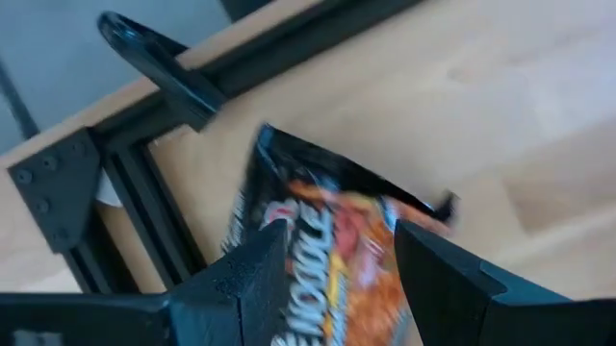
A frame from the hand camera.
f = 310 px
The packet near (336, 226) has a depth from the camera of 15.2 cm.
The 3D distance between the surface at (423, 65) and the surface at (85, 326) comes to 18.2 cm.
The actual distance between the surface at (336, 269) and the packet near (336, 226) is close to 2.2 cm.
Along the camera's viewing axis, the black frame rail near (260, 69) is 17.0 cm out.
The picture puts the surface at (504, 99) at a depth of 17.1 cm.
A string stretched from the black frame rail near (260, 69) to the surface at (87, 165) would measure 11.6 cm.
